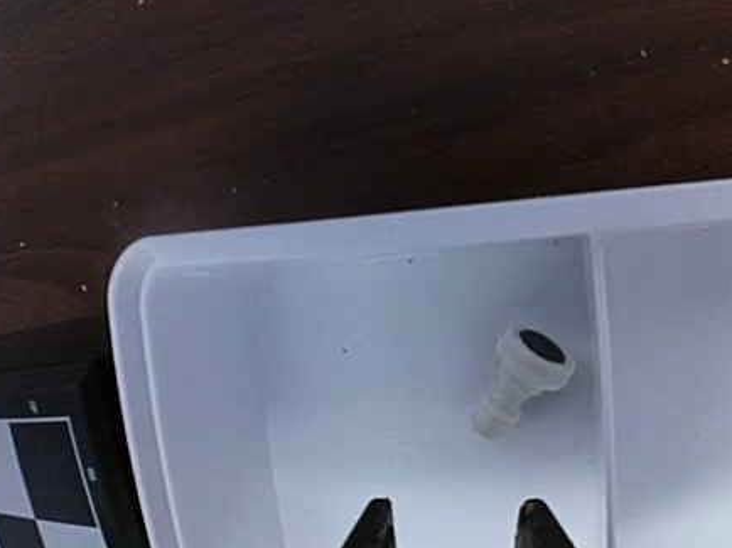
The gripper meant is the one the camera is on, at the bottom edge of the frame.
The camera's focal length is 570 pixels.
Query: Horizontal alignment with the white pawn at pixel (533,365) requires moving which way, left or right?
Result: right
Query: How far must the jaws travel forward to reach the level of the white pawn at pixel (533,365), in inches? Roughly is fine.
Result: 1
